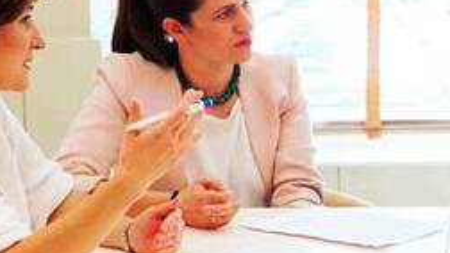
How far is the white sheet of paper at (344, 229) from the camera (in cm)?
246.1
